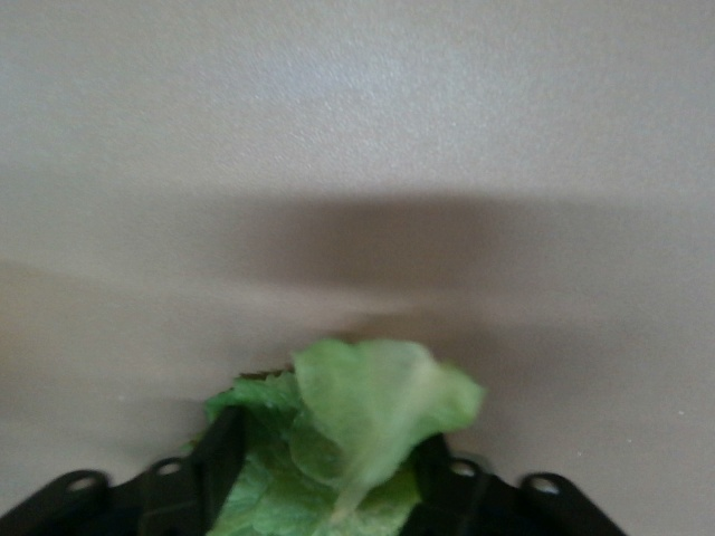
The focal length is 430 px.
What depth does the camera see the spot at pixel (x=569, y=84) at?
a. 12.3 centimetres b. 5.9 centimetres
a

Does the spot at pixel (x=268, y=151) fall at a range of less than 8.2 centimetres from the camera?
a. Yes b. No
b

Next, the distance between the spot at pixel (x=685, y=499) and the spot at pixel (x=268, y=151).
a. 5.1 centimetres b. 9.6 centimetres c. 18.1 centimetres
c

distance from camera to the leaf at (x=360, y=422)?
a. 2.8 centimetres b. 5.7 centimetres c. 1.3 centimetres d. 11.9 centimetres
d

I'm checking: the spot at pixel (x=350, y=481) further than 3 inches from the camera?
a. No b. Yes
b

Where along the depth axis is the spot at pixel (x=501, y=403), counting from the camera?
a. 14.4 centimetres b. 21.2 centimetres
a

